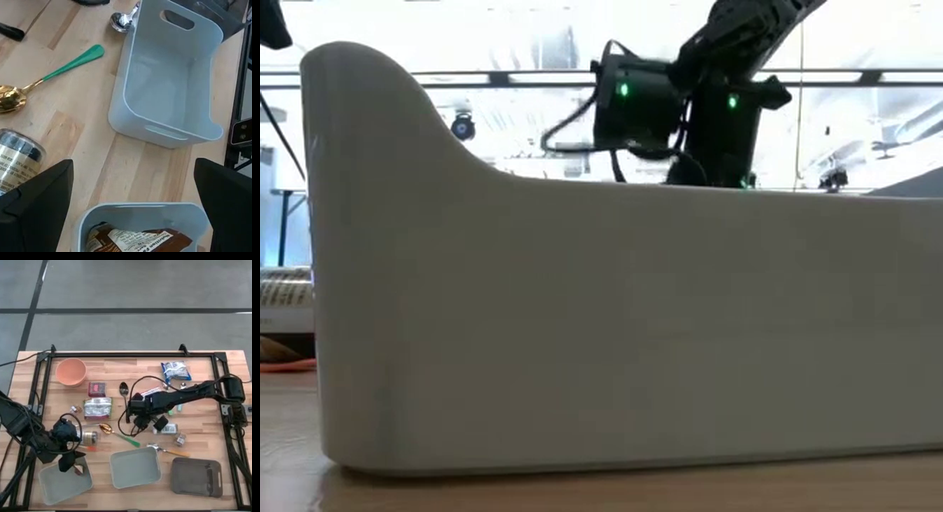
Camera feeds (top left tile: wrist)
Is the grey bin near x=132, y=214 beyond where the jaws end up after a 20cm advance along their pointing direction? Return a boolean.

false

